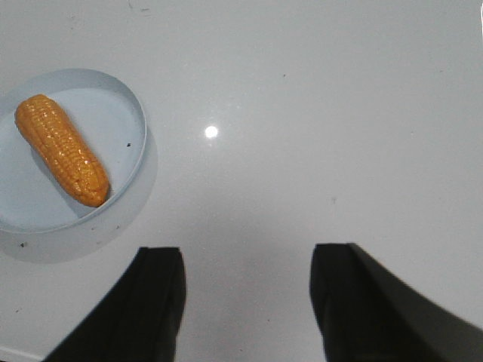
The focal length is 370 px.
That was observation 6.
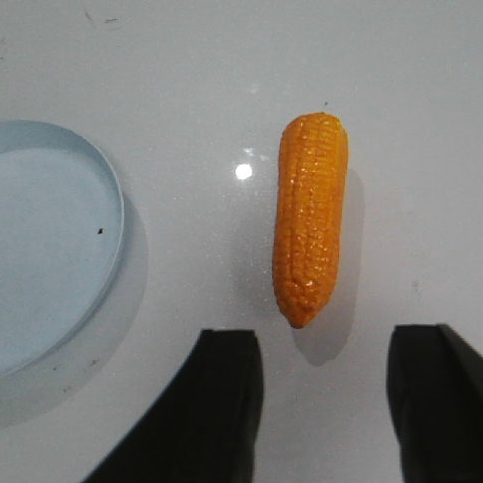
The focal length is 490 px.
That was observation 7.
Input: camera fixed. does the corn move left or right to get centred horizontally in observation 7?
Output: left
